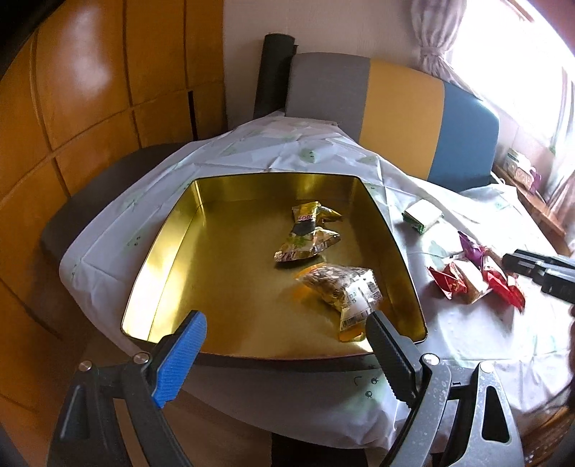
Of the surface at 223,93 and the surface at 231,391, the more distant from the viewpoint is the surface at 223,93.
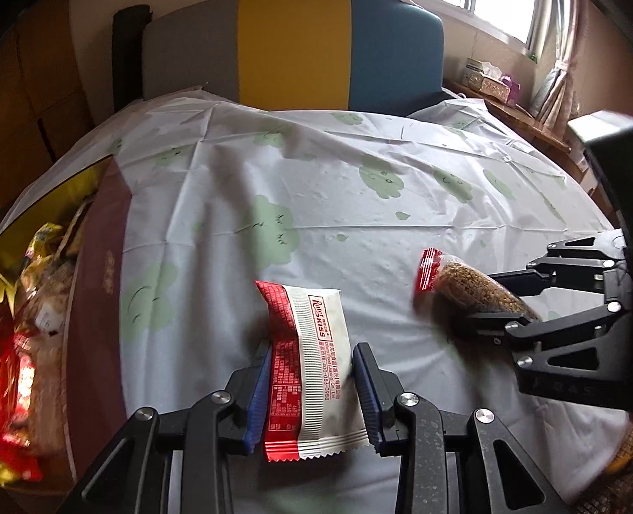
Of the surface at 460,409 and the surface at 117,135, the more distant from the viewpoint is the surface at 117,135.
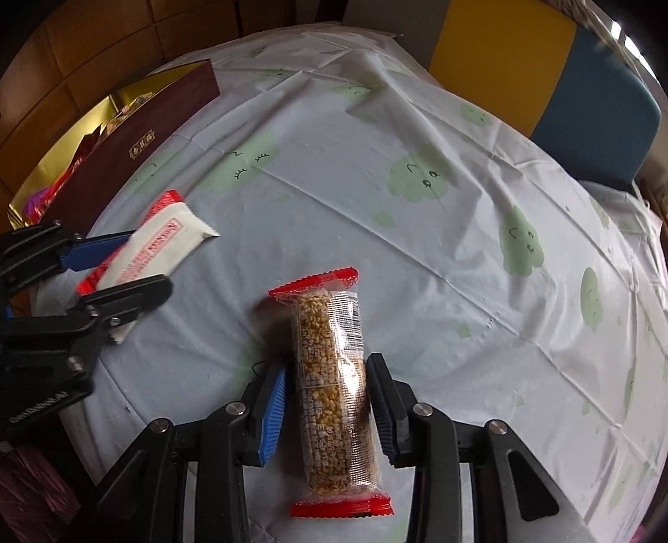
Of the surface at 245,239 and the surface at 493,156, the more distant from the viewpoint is the surface at 493,156.
